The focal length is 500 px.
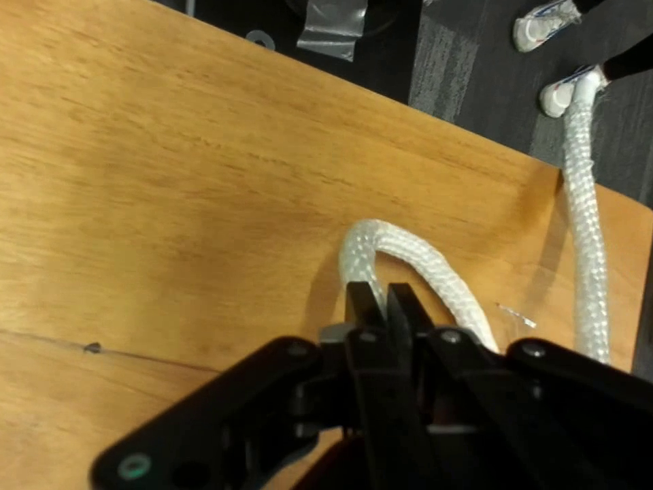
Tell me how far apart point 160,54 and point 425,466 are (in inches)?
7.41

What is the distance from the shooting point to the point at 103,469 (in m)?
0.080

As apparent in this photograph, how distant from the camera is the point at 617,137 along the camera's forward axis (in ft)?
5.163

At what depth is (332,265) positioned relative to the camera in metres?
0.233

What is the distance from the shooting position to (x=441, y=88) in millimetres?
1331

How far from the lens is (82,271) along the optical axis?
0.631 feet

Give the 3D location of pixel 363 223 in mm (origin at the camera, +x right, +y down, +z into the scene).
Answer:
(17, -10, 228)

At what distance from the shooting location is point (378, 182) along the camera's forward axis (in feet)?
0.789

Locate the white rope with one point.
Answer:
(442, 273)

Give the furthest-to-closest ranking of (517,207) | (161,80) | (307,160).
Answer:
(517,207) → (307,160) → (161,80)

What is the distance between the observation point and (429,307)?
24.7 cm

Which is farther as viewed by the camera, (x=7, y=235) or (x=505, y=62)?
(x=505, y=62)

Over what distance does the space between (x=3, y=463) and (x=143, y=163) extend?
128 millimetres

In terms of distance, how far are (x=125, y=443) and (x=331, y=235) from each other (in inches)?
6.10

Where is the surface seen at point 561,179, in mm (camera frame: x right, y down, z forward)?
(128, -36, 284)

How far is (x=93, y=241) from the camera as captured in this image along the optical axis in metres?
0.194

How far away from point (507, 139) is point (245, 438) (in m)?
1.449

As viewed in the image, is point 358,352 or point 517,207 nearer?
point 358,352
